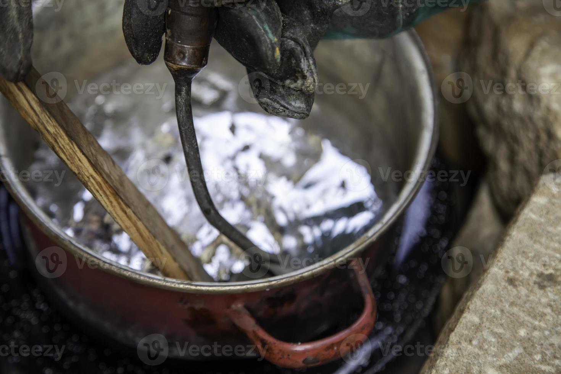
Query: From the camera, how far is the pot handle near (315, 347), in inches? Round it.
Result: Roughly 16 inches.
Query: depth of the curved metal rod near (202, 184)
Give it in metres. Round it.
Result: The curved metal rod near (202, 184) sits about 0.42 metres away.
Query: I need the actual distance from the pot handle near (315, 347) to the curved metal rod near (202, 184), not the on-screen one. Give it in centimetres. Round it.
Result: About 10 centimetres, straight-line.
